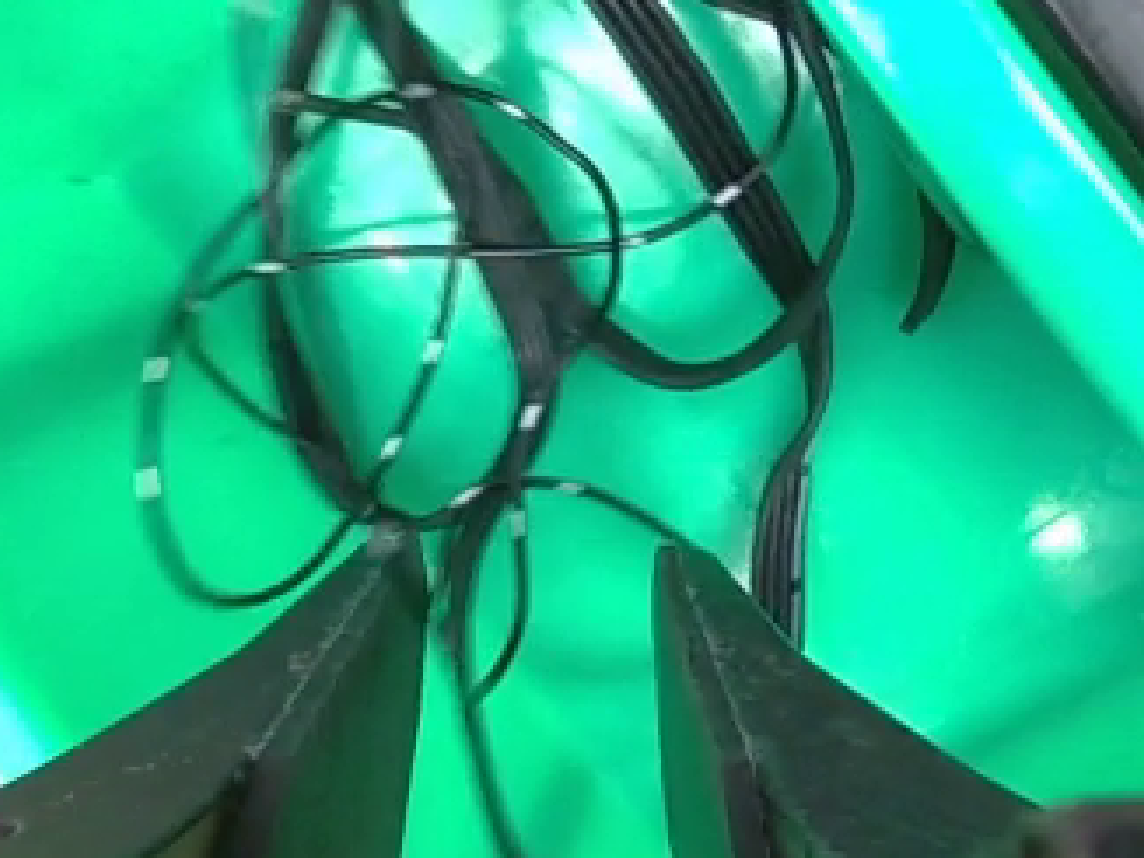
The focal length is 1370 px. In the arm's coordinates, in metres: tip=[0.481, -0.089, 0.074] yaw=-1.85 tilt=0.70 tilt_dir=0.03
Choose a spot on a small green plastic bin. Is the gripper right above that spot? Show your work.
Small green plastic bin: pixel (1103, 558)
Going straight down, the gripper lands at: (626, 459)
Error right in the image ≈ 0.065 m
Error up in the image ≈ -0.010 m
Image right, in the arm's axes = (cos(yaw), sin(yaw)) = (cos(-1.85), sin(-1.85)) = (-0.276, -0.961)
Image up, in the arm's axes = (-sin(yaw), cos(yaw)) = (0.961, -0.276)
Move = error right × image right + error up × image up = 0.065 × (-0.276, -0.961) + (-0.010) × (0.961, -0.276) = (-0.028, -0.060) m
New position = tip + move = (0.481, -0.089) + (-0.028, -0.060) = (0.453, -0.149) m
Length of the move = √((-0.028)² + (-0.060)²) = 0.066 m
Lined up (within 0.02 m)? 0.066 ≥ 0.02, so no
